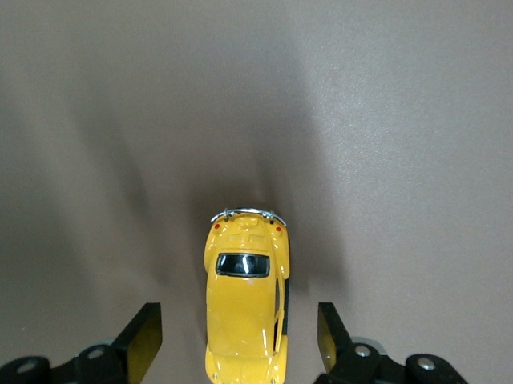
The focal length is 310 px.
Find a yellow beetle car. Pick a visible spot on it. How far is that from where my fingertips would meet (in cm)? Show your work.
Where the fingertips would meet: pixel (239, 312), depth ≈ 16.4 cm
Yellow beetle car: pixel (246, 248), depth ≈ 15.3 cm
Forward = object depth - fingertip depth = 15.3 - 16.4 = -1.1 cm
Right of the fingertips ≈ 0.4 cm
Down from the fingertips ≈ -3.6 cm
Distance = sqrt(forward^2 + right^2 + down^2) = sqrt((-1.1)^2 + 0.4^2 + (-3.6)^2) = 3.8 cm
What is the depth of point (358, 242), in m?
0.17
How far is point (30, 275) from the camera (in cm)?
19.6
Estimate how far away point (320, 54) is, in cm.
15.5
